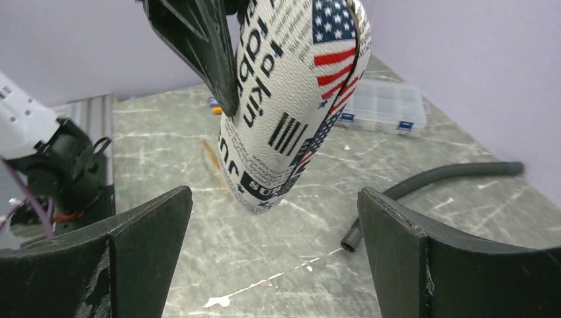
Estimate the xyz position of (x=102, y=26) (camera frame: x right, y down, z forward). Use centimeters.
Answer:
(-36.4, -26.0, 56.5)

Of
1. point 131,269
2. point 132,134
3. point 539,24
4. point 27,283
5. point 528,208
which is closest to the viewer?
point 27,283

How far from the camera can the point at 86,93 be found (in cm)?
65.0

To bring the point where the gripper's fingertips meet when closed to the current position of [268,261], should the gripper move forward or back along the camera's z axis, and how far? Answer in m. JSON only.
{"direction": "forward", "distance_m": 0.273}

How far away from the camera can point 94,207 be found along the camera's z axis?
46.2 centimetres

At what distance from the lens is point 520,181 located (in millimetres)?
534

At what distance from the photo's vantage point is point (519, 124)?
52.5 centimetres

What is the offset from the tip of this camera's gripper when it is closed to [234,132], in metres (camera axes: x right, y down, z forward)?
(-0.024, -0.033, 0.016)

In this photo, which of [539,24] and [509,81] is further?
[509,81]

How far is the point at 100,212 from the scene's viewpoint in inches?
17.93

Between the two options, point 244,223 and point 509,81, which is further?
point 509,81

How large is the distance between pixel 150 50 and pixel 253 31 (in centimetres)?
60.6

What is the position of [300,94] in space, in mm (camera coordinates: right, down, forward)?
(6, -26, 118)

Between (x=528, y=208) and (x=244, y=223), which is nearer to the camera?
(x=244, y=223)

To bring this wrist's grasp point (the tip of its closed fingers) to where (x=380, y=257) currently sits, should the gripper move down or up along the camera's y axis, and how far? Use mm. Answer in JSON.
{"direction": "down", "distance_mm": 21}

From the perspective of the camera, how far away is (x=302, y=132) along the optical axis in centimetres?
13.2

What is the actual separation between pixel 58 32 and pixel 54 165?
33.5 cm

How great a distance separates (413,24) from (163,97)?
623 millimetres

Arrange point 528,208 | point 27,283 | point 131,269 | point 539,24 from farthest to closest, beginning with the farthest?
point 528,208 > point 539,24 > point 131,269 > point 27,283

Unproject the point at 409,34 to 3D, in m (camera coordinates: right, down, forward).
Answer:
(0.307, -0.305, 0.709)

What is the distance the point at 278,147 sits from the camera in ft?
0.47

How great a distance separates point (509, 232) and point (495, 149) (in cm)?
19.2

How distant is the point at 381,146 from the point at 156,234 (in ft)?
1.76

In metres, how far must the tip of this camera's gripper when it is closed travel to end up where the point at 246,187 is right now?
0.03

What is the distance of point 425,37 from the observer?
2.184 ft

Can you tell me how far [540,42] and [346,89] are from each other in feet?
1.77

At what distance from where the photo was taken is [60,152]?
14.50 inches
